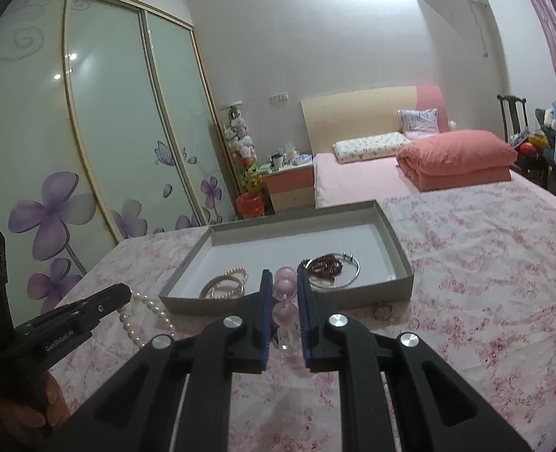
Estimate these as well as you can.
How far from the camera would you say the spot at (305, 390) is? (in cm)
16.9 cm
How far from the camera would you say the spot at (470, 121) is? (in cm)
172.4 cm
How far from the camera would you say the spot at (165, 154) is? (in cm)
145.9 cm
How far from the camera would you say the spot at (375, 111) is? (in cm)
188.7 cm
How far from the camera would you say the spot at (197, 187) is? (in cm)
179.0 cm
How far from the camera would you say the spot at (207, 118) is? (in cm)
205.7 cm
